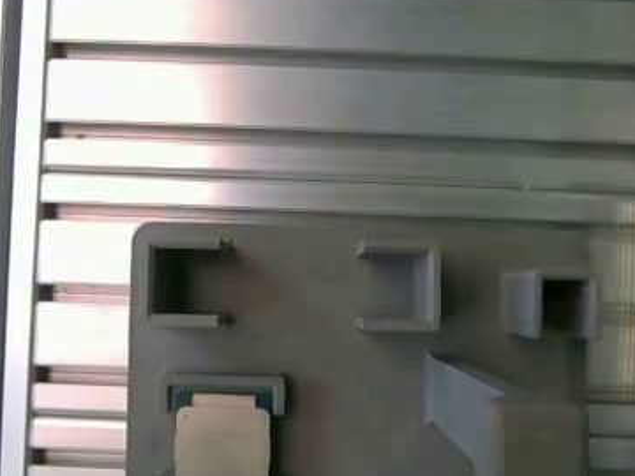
Please tell me the depth of the spot at pixel (124, 25) as seen from the camera. Tell me briefly. Answer: 348 millimeters from the camera.
Please tell me the depth of the spot at pixel (159, 110) as seen from the camera. Tell me briefly. Answer: 345 millimeters from the camera.
Please tell me the depth of the spot at pixel (235, 131) as seen from the camera. Tell me briefly. Answer: 346 millimeters from the camera.
Please tell me the depth of the spot at pixel (69, 445) as seen from the camera. Tell me briefly. Answer: 333 millimeters from the camera.
Please tell me the depth of the spot at pixel (149, 44) as seen from the camera. Tell me briefly. Answer: 348 millimeters from the camera.
